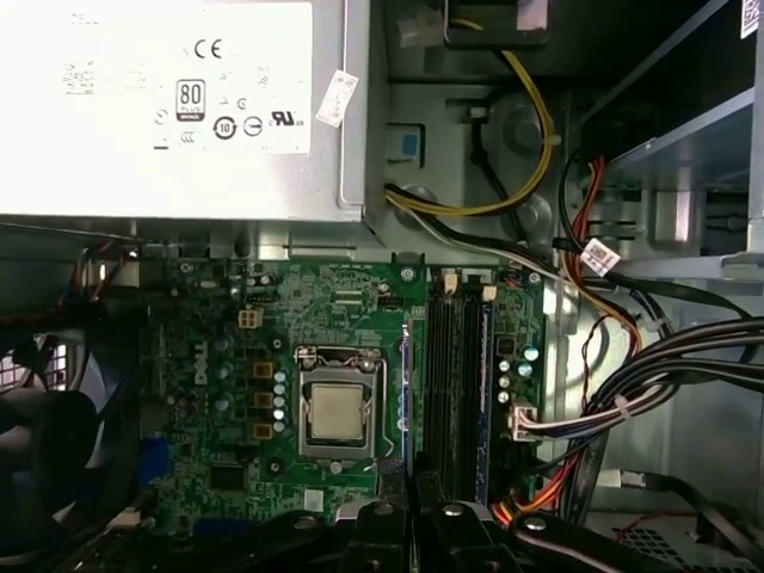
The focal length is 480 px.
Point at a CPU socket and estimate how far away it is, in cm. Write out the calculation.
Location: (340, 379)
Opposite edges: (341, 347), (341, 460)
Size in the image = 460 - 347 = 113 px
True size: about 6.6 cm
Depth = focal length * true size / size in the image = 480 * 6.6 / 113 = 28.0 cm
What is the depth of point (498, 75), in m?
0.264
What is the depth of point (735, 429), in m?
0.286
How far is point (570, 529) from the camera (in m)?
0.106
